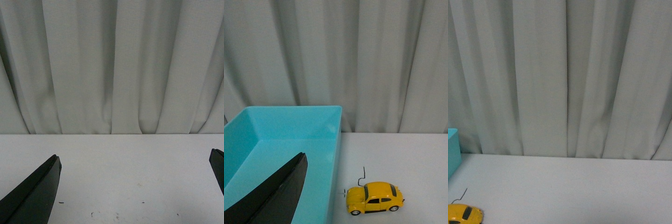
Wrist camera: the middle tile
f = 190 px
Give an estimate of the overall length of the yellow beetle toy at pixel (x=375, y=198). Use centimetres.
approx. 11cm
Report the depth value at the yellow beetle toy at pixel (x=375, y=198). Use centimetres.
approx. 32cm
